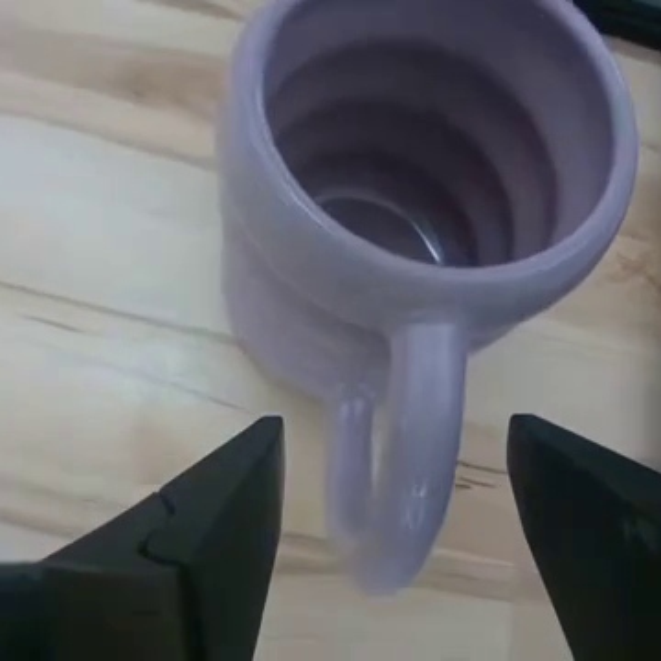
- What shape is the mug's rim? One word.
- Round
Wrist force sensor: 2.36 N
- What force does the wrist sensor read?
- 2.36 N
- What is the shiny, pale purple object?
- It is a mug with a handle.
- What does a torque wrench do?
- It tightens a fastener to a chosen torque.
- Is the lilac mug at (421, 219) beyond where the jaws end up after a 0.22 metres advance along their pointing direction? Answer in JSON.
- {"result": false}
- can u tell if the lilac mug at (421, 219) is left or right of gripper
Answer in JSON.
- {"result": "right"}
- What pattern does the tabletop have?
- Pale wood grain
